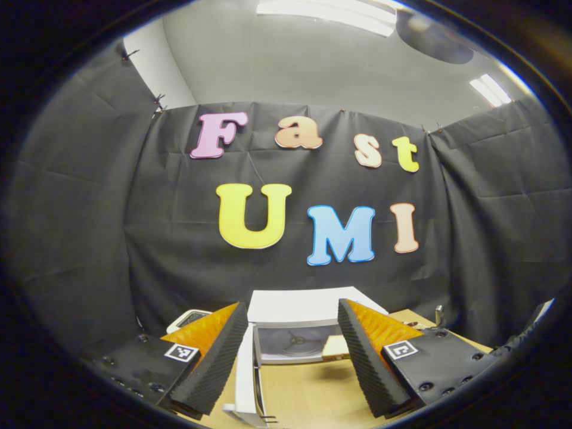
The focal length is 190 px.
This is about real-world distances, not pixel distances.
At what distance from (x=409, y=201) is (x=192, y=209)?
1220 mm

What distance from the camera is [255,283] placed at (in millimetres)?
808

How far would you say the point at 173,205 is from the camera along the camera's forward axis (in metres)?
0.806

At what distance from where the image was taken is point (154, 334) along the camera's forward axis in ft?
2.086

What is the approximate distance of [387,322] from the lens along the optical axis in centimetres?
9.2

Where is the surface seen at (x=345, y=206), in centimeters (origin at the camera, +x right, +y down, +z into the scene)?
(31.1, -4.9, 95.6)

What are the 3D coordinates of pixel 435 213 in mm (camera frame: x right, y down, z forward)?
(986, -18, 978)

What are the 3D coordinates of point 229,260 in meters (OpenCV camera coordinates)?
(-0.258, 0.232, 0.809)

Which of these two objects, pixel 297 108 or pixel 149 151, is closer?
pixel 149 151

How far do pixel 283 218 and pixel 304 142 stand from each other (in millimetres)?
516

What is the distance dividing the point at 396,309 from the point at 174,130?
175.8 cm

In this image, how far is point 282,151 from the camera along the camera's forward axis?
98.2 cm

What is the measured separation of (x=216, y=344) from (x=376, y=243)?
1.006 meters

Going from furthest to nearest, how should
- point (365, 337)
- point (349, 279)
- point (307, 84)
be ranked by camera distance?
point (307, 84)
point (349, 279)
point (365, 337)

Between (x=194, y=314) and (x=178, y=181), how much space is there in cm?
70.3

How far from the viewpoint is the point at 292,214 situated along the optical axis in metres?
0.916

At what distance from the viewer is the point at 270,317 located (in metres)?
0.483

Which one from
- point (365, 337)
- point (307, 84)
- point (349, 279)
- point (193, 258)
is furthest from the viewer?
point (307, 84)

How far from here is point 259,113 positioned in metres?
1.024

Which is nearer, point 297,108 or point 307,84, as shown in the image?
point 297,108

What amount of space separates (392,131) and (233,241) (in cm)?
136.3

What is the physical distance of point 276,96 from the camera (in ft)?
6.808
